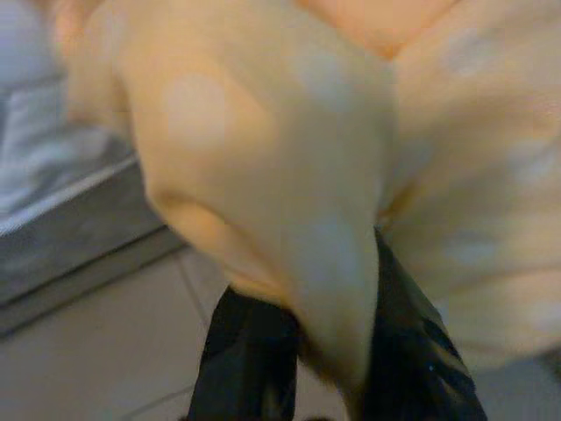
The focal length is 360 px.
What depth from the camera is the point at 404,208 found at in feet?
0.294

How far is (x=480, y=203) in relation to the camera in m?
0.086

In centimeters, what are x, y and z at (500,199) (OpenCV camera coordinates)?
(5.1, -0.3, 8.5)

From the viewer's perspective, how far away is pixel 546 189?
0.276ft

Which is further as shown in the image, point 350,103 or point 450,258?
point 450,258

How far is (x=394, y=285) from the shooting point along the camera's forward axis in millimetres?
61

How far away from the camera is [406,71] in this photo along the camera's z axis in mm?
72

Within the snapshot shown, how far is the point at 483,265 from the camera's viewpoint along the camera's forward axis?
0.094 meters

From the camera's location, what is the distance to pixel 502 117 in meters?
0.075

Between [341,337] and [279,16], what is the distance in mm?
55

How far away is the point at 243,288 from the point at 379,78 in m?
0.046

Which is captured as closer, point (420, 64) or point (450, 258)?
point (420, 64)

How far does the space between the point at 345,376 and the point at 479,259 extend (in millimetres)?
54

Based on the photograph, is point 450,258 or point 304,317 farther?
point 450,258

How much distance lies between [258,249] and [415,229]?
0.049 metres

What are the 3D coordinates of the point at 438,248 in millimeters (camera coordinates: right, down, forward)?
(40, 10, 93)

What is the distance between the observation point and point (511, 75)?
7.2 cm

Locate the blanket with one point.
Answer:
[289, 175]
